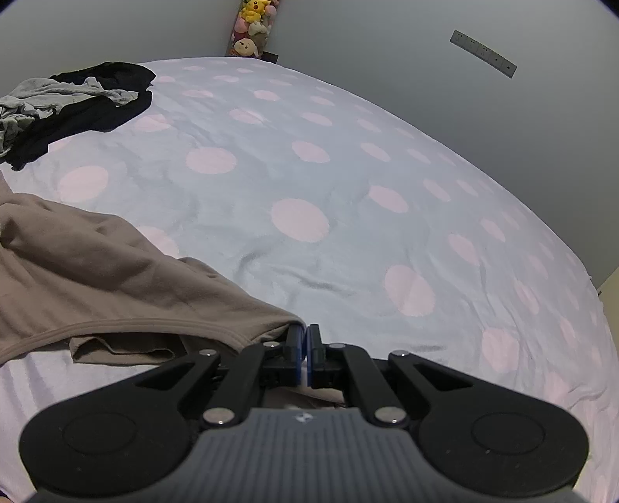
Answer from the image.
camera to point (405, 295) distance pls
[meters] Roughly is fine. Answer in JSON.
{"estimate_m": 0.30}
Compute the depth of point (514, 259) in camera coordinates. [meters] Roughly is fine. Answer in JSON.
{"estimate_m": 0.48}
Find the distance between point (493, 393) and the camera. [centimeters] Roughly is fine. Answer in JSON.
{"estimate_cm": 6}
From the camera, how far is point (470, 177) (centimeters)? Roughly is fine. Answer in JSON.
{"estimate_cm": 76}
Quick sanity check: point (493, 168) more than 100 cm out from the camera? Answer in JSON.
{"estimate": true}
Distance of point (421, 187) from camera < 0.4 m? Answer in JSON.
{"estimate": false}
